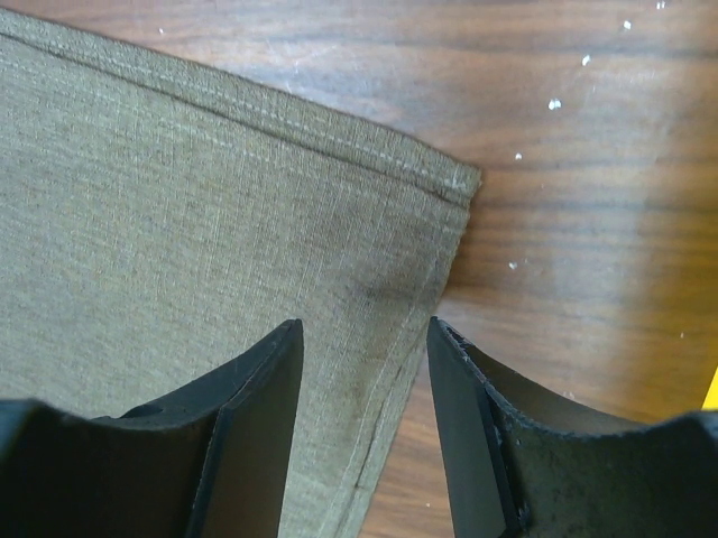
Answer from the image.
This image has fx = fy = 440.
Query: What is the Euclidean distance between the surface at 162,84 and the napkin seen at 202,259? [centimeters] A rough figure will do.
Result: The actual distance between the surface at 162,84 and the napkin seen at 202,259 is close to 7 centimetres.
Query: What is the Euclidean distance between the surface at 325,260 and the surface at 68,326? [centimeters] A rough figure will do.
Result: The actual distance between the surface at 325,260 and the surface at 68,326 is close to 15 centimetres.
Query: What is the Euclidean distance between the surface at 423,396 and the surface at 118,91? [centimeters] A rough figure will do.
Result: The actual distance between the surface at 423,396 and the surface at 118,91 is close to 17 centimetres.
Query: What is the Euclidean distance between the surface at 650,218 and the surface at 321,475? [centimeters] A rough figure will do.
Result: The actual distance between the surface at 650,218 and the surface at 321,475 is close to 19 centimetres.
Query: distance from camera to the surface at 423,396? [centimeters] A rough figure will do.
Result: The camera sees the surface at 423,396 at a depth of 19 centimetres.
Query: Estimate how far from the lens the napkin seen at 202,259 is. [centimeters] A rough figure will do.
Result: The range from the camera to the napkin seen at 202,259 is 19 centimetres.
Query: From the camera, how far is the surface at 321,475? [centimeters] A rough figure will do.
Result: Looking through the camera, the surface at 321,475 is about 22 centimetres away.
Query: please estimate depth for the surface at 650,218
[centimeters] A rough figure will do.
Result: Measured from the camera, the surface at 650,218 is 14 centimetres away.
